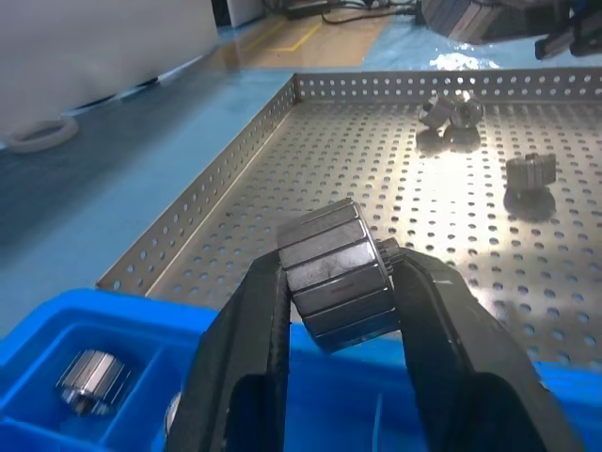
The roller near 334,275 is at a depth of 0.086m.
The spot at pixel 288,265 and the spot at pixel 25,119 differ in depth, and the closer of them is the spot at pixel 288,265.
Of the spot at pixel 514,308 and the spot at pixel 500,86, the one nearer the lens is the spot at pixel 514,308.
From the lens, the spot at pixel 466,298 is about 0.070m away.
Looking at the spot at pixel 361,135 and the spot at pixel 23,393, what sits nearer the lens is the spot at pixel 23,393.
